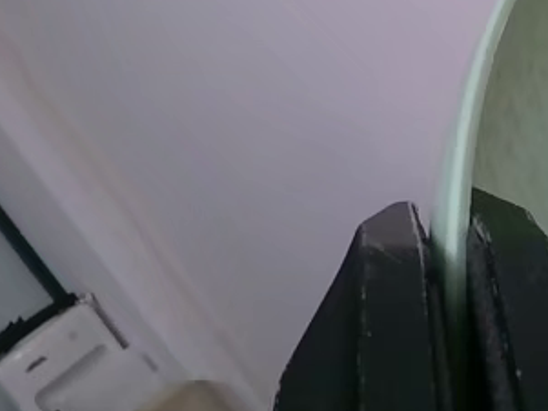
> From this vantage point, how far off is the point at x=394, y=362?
0.063m
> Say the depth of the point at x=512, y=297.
0.069m
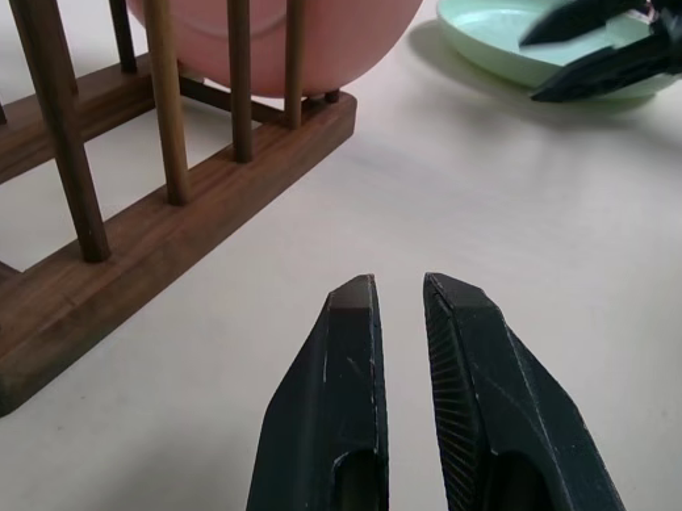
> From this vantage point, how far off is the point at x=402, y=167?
0.265m
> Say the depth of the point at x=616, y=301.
0.202m
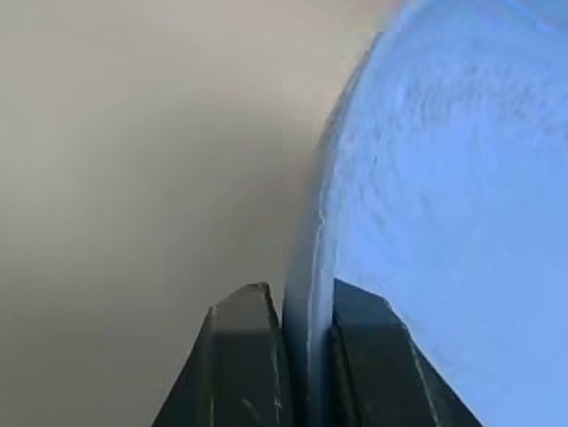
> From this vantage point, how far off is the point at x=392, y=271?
0.129m
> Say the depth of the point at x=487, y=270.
0.149m
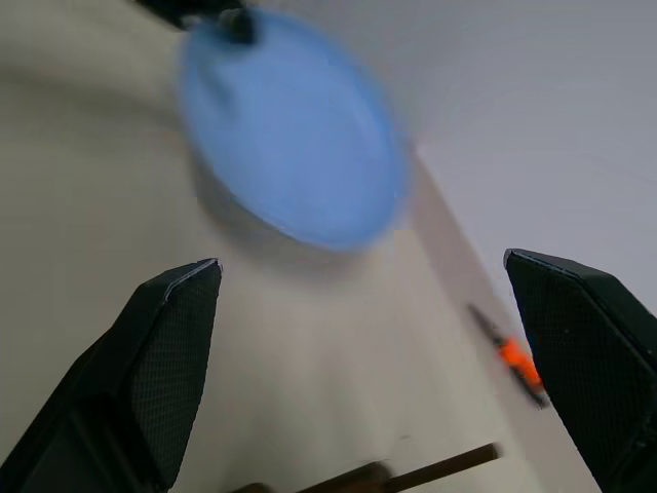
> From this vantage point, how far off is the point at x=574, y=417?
0.076m
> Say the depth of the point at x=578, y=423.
0.074m
